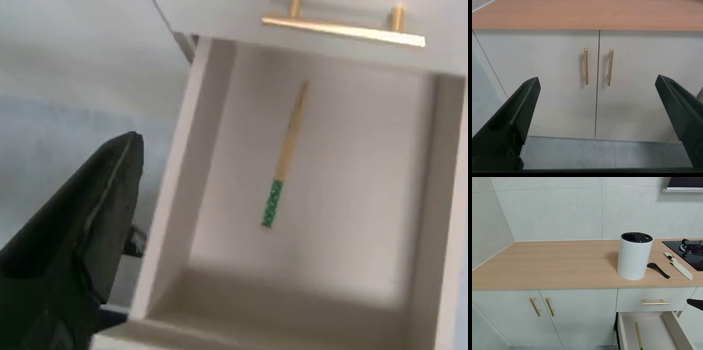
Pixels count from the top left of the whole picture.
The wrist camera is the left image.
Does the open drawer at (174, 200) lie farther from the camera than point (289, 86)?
no
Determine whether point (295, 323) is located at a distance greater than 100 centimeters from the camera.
no
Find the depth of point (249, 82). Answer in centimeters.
68.8 centimeters
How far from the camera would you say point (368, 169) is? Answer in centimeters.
65.9 centimeters
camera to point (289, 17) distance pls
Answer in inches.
15.4 inches
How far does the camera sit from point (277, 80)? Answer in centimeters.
69.0 centimeters
